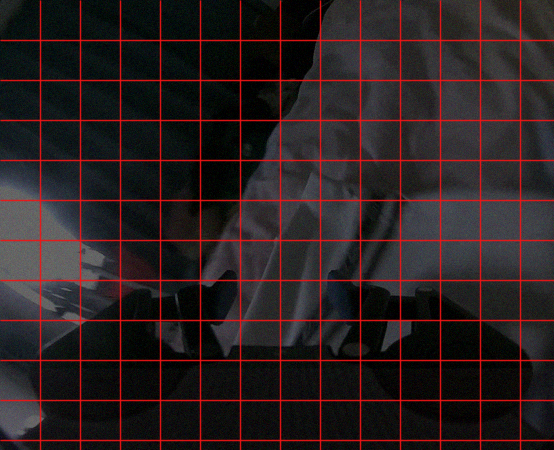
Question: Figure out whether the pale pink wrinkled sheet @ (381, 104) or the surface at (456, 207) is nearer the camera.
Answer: the surface at (456, 207)

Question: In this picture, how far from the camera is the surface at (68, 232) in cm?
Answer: 99.0 cm

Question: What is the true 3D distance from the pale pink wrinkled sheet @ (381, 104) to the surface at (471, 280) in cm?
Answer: 18.6 cm

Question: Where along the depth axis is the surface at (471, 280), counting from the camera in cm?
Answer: 11.8 cm

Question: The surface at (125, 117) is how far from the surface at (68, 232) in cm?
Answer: 65.7 cm

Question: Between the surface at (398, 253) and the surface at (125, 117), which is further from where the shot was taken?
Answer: the surface at (125, 117)

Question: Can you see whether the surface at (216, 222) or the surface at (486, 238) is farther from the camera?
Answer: the surface at (216, 222)

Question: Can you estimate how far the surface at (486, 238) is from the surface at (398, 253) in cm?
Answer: 6.6 cm

